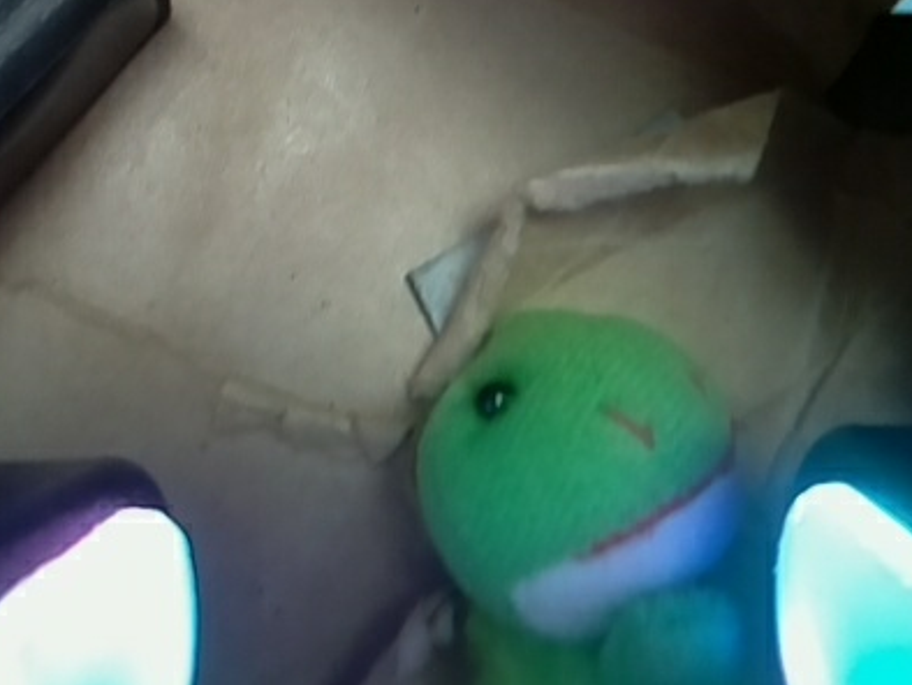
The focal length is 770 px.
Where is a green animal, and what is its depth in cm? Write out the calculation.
Location: (572, 459)
Edges: (448, 566), (731, 535)
Apparent span = sqrt((731 - 448)^2 + (566 - 535)^2) = 285 px
True span ≈ 2.7 cm
Distance = focal length * true span / apparent span = 770 * 2.7 / 285 = 7.3 cm
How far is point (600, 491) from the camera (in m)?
0.066
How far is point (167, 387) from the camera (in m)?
0.091
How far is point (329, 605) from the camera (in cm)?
9.3
